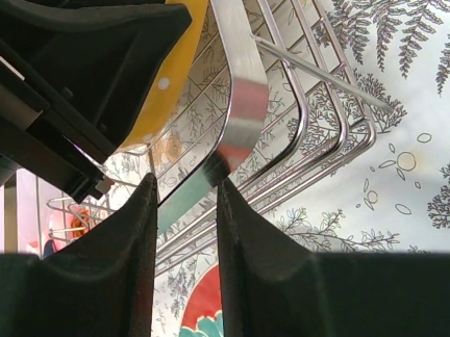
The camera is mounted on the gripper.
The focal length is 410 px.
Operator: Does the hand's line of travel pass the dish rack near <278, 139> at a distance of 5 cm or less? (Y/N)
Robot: N
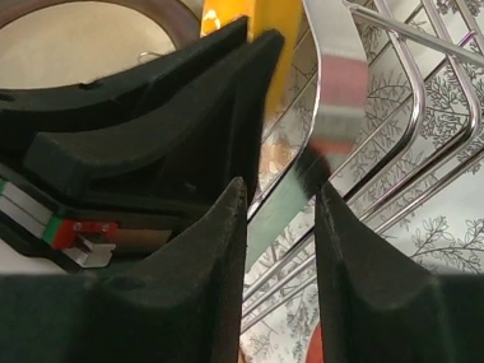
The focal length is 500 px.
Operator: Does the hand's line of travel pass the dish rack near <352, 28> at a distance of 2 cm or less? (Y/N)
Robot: N
